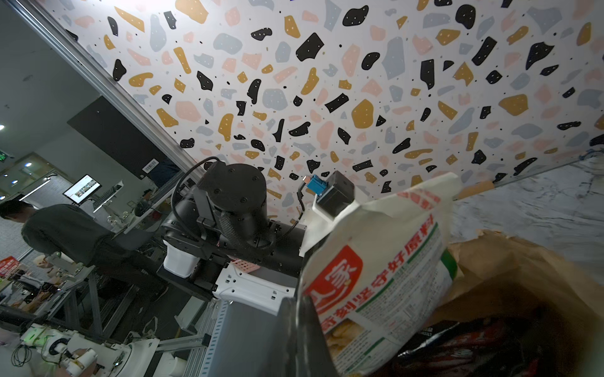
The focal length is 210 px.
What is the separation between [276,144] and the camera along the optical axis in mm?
584

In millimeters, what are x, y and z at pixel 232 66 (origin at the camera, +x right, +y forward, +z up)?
(-146, 478, 256)

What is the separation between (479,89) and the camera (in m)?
0.457

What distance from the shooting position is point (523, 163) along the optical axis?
0.543 m

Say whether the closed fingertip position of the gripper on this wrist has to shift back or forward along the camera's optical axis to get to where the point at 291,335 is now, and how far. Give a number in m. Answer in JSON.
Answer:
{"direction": "back", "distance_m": 0.024}

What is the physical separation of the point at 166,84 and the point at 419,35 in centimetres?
56.5

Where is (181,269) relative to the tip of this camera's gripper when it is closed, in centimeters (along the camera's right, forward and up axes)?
(-21.6, 29.6, -9.1)

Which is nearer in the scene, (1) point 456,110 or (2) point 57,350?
(1) point 456,110

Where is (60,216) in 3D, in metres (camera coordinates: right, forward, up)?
(-2.214, 1.968, -0.254)

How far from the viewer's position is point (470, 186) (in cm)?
58.4

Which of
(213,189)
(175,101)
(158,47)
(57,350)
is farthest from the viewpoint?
(57,350)

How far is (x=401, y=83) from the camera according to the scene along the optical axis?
0.468 m

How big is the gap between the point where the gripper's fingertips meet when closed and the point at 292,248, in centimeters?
15.5

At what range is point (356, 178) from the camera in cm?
62.5

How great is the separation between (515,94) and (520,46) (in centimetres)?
9.2

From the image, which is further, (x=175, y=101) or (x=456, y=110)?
(x=175, y=101)

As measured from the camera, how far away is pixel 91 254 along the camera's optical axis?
2.022m

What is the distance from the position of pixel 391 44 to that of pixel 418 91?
0.117 meters

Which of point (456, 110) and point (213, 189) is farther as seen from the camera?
point (456, 110)

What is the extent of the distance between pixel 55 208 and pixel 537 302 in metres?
3.091

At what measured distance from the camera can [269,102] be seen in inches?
20.39

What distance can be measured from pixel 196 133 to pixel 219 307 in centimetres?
58.7

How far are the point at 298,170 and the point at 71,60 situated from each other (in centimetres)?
56.6

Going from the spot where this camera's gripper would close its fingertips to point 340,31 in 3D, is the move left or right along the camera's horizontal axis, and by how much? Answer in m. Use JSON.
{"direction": "right", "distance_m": 0.086}

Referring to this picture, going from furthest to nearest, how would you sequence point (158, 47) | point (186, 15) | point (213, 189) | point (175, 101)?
1. point (175, 101)
2. point (158, 47)
3. point (186, 15)
4. point (213, 189)

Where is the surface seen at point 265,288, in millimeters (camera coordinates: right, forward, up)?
(-67, 441, -197)

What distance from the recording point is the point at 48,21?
1.421 ft
